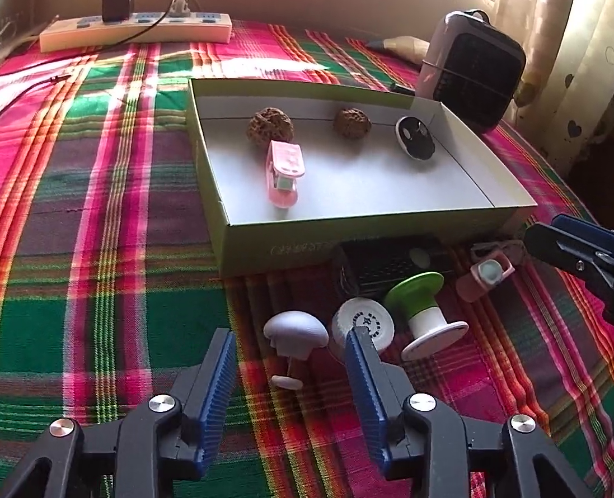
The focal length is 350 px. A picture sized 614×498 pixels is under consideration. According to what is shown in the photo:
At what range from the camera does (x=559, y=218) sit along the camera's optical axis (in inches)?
7.17

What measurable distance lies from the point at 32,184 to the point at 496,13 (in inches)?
29.15

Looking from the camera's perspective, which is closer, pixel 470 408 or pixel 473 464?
pixel 473 464

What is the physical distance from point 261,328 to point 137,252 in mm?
71

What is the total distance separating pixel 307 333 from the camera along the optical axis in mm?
128

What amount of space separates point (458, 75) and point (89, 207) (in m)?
0.365

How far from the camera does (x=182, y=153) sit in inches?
8.25

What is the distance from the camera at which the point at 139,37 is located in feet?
1.068

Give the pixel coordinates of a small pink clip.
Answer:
[486,275]

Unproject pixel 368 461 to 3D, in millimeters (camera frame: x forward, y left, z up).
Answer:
(121, -26, -87)

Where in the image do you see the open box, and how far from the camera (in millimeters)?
[364, 191], 229 millimeters

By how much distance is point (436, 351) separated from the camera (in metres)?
0.155

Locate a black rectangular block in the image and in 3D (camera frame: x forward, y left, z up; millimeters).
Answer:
(388, 261), at (164, -39, -6)

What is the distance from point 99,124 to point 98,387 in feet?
0.626

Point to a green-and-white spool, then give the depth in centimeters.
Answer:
(424, 314), 14.8 centimeters

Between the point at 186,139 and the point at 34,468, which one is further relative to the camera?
the point at 186,139

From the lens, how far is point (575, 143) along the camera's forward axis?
0.733 metres

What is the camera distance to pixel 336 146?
10.09 inches

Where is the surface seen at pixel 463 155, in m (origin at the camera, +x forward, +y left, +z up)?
(0.293, -0.148, 0.087)

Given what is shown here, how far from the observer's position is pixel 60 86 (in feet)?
0.767

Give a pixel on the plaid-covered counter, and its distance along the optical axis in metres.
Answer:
[55,295], 0.127 metres

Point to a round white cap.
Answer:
[365,320]

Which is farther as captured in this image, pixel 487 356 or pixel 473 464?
pixel 487 356
